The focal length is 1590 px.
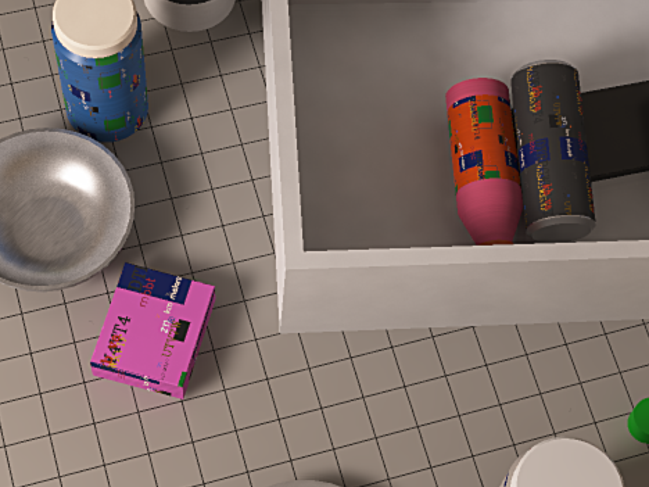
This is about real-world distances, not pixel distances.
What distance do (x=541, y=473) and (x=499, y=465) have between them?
158 millimetres

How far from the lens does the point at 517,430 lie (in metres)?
1.173

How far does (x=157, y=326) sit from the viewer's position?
1.160 m

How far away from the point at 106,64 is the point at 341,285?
230mm

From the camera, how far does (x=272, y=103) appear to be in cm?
118.9

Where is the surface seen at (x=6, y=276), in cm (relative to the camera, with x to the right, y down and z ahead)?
(-23.3, 2.4, 117.9)

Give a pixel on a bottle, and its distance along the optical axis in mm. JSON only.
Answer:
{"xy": [484, 160], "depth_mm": 1205}

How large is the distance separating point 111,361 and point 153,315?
0.149 feet

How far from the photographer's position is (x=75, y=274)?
46.88 inches

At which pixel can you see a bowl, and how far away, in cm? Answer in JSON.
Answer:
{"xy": [43, 210], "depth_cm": 122.0}

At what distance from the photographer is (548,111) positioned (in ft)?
3.955

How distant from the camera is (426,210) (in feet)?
4.068

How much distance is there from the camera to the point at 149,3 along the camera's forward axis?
4.235ft

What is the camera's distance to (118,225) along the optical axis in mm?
1202

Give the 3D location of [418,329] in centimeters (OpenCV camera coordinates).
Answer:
(7.1, 6.5, 120.1)
